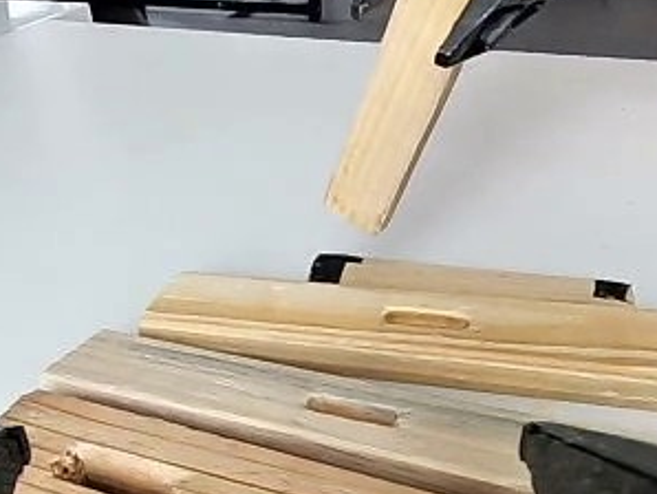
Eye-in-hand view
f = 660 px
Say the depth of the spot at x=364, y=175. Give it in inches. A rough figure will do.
11 inches
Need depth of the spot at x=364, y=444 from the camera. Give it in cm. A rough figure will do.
20 centimetres
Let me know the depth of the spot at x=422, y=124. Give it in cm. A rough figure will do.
25 centimetres
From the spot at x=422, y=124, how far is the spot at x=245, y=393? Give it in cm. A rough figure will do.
11 centimetres
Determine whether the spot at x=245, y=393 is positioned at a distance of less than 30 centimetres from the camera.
Yes
